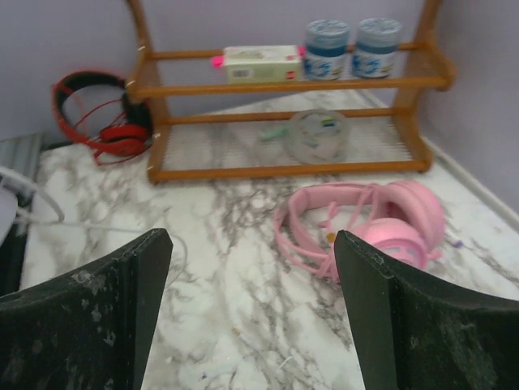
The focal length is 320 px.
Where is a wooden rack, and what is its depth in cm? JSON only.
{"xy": [427, 68], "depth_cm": 52.1}
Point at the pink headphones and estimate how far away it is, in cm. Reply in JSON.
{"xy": [404, 227], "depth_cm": 36.7}
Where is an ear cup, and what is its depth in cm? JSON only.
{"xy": [390, 235], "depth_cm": 35.7}
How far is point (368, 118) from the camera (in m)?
0.675
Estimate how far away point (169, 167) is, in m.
0.589
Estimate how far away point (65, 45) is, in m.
0.577
